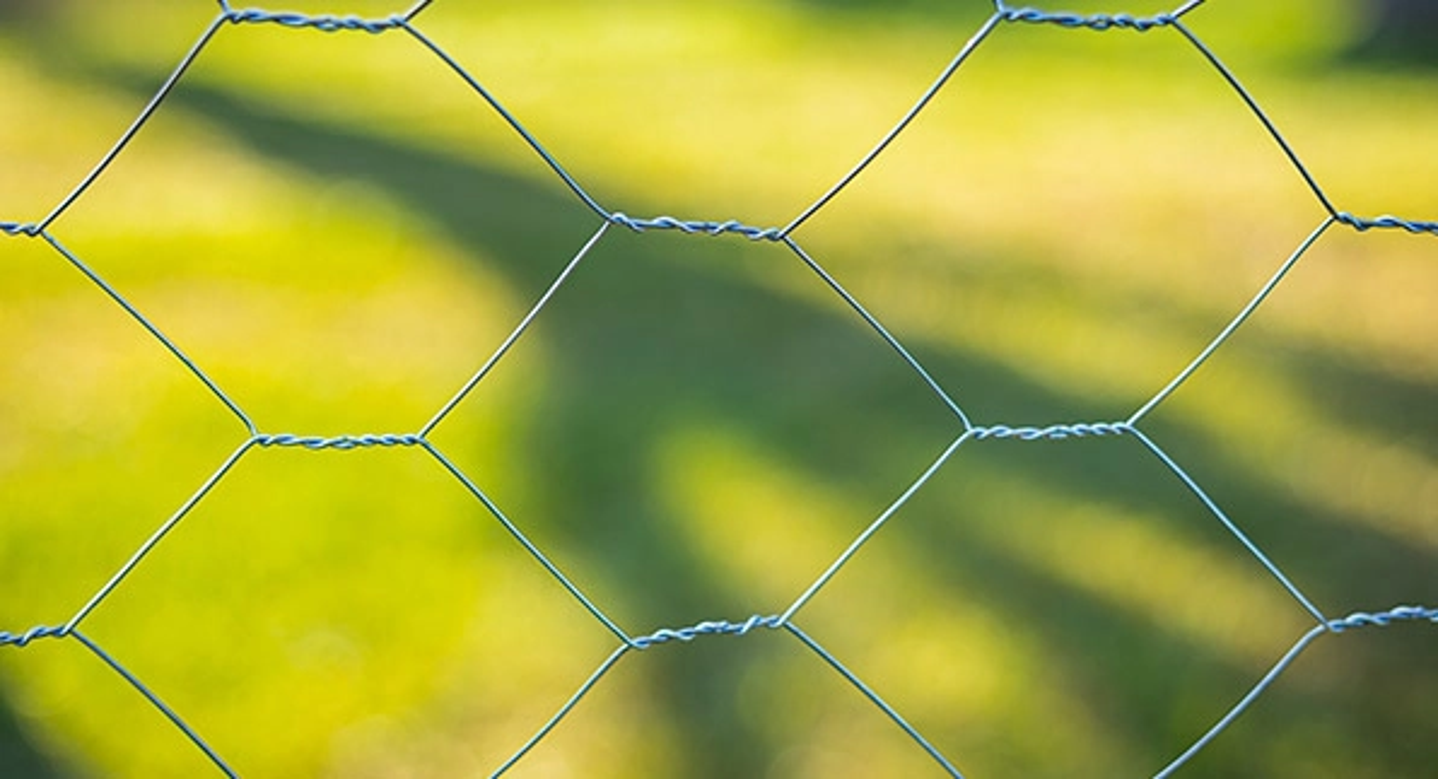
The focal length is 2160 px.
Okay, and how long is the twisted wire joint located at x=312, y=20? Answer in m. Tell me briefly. Somewhere around 0.021m.
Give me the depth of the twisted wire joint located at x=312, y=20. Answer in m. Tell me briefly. The depth is 0.249m.
